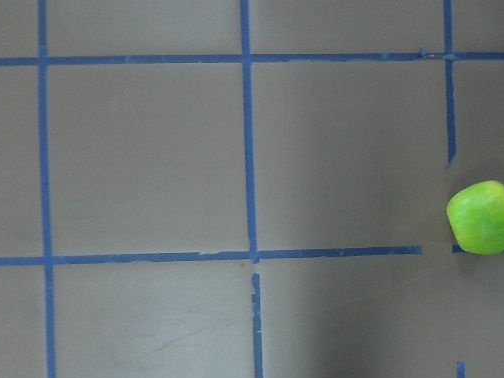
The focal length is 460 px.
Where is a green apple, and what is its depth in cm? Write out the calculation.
Pixel: (487, 225)
Edge pixels: (471, 185), (497, 252)
Span in the image = √((497 − 471)² + (252 − 185)²) = 72 px
Physical span ≈ 8.0 cm
Distance = focal length × physical span ÷ span in the image = 460 × 8.0 ÷ 72 = 51.1 cm
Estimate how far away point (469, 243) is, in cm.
52.0
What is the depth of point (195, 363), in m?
0.541
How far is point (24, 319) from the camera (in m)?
0.535
